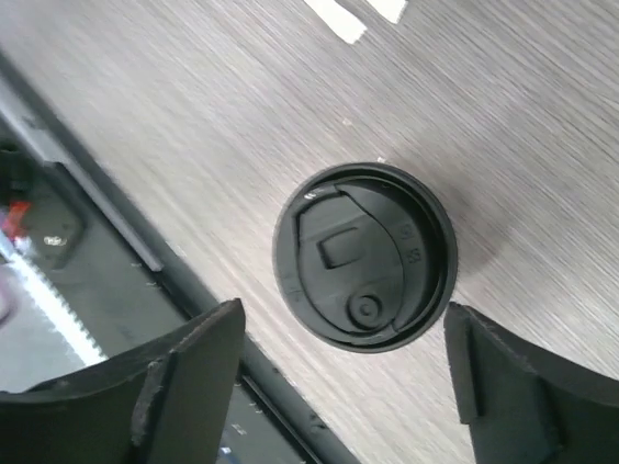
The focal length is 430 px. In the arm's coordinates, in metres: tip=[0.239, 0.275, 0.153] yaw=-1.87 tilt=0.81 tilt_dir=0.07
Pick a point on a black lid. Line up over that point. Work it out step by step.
Black lid: pixel (367, 255)
Where the gripper would land: (378, 293)
Error right in the picture ≈ -0.004 m
Error up in the picture ≈ 0.017 m
Picture right, in the arm's axes = (cos(yaw), sin(yaw)) = (cos(-1.87), sin(-1.87)) = (-0.295, -0.956)
Picture up, in the arm's axes = (-sin(yaw), cos(yaw)) = (0.956, -0.295)
Move = error right * picture right + error up * picture up = -0.004 * (-0.295, -0.956) + 0.017 * (0.956, -0.295) = (0.017, -0.001) m
Target = tip + move = (0.239, 0.275) + (0.017, -0.001) = (0.256, 0.274) m
Length of the move = sqrt(0.017^2 + (-0.001)^2) = 0.017 m
Lined up before the move (within 0.02 m)? 0.017 < 0.02, so yes
